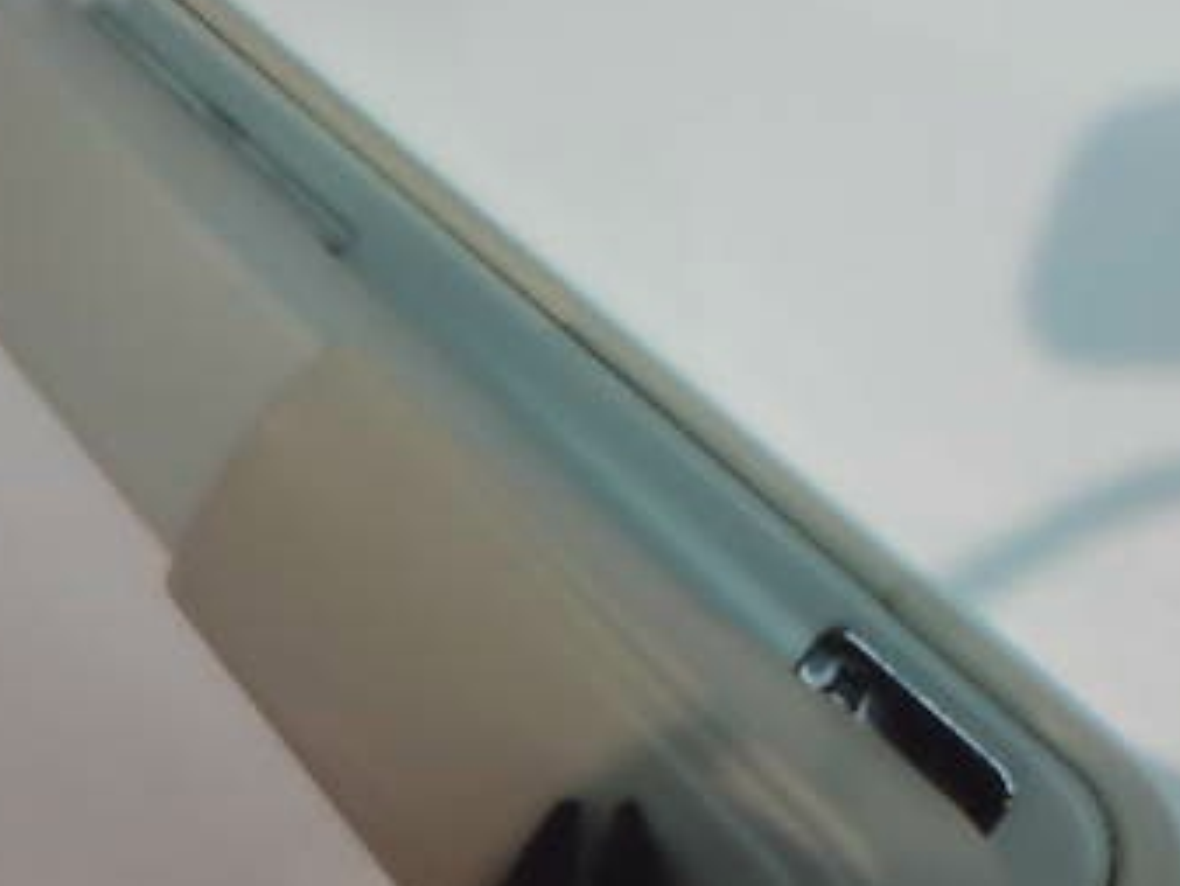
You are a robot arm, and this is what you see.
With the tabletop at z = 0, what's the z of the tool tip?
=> 4.6 cm
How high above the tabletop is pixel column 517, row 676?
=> 3.5 cm
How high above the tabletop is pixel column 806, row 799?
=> 3.6 cm
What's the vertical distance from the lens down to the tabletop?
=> 13.5 cm
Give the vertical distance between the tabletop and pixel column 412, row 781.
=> 3.5 cm
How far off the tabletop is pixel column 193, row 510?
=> 2.8 cm
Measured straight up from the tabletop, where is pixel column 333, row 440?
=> 3.0 cm
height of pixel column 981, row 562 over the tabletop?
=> 0.0 cm
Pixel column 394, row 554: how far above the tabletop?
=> 3.2 cm
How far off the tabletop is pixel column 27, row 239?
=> 2.0 cm
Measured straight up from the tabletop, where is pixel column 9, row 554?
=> 0.0 cm
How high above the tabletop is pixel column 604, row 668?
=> 3.6 cm
